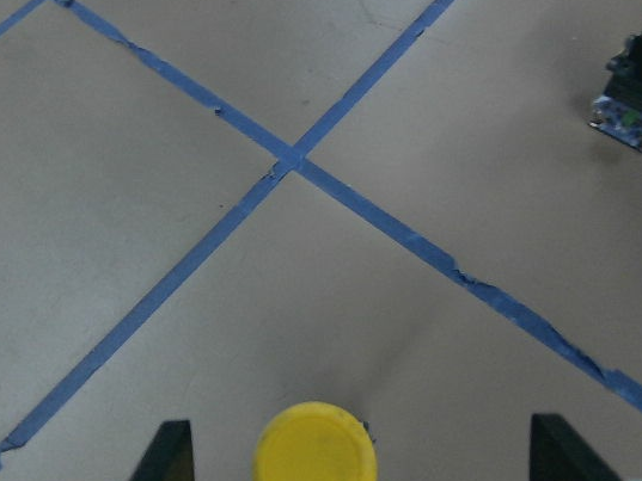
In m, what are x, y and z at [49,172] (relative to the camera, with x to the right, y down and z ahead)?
(-0.159, -0.040, 0.325)

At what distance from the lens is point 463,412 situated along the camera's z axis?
24.2cm

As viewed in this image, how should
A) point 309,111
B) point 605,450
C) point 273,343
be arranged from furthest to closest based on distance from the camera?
point 309,111 → point 273,343 → point 605,450

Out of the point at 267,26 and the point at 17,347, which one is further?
the point at 267,26

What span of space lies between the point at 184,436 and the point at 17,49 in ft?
1.115

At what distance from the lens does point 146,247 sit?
29.5cm

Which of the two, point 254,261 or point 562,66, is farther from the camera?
point 562,66

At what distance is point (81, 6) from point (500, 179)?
0.999 ft

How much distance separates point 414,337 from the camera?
25.8 cm

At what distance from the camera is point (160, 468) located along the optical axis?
0.121 m

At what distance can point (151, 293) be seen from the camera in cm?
28.4

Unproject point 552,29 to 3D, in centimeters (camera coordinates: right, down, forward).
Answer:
(13.4, -12.3, 32.0)

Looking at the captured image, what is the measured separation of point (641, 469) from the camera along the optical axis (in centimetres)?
22.4

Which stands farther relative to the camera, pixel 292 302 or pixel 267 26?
pixel 267 26

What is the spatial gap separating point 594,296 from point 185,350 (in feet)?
0.631

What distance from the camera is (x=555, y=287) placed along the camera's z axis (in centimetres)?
25.8

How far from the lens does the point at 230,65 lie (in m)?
0.341

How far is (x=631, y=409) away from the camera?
0.233 metres

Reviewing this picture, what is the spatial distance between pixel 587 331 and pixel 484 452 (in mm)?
71

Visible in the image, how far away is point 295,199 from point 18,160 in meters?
0.174

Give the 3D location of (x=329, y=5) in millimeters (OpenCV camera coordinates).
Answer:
(5, -150, 351)

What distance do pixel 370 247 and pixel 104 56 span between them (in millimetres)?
221

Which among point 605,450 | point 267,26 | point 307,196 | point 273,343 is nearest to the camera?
point 605,450
